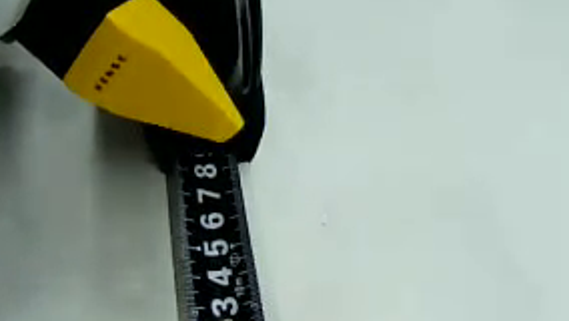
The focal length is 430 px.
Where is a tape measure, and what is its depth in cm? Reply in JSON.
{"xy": [219, 299], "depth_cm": 11.9}
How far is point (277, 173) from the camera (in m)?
0.163
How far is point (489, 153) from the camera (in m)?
0.165
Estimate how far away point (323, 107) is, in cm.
17.9
